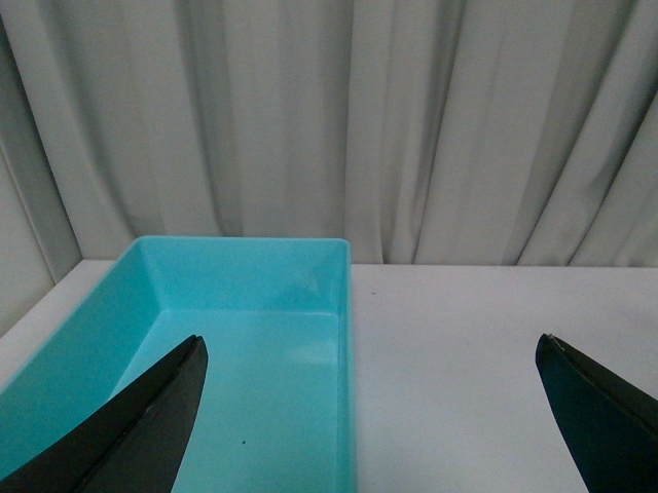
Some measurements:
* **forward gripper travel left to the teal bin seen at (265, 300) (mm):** 326
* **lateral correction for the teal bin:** left
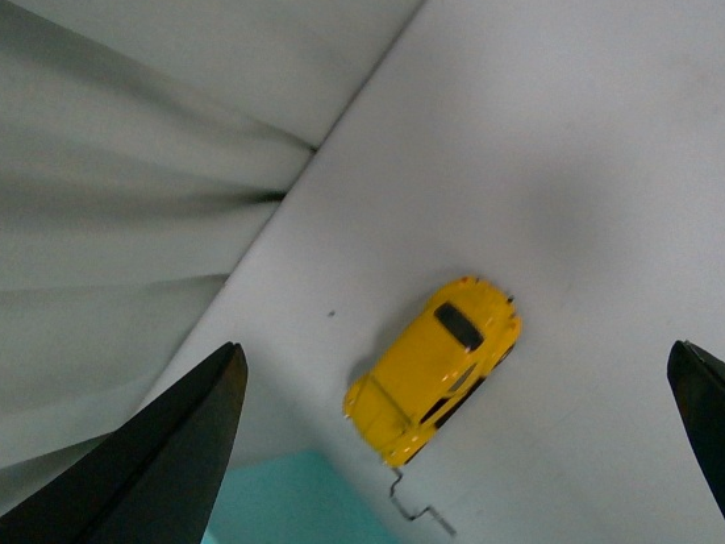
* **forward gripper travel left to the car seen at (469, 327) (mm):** 112
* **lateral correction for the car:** right
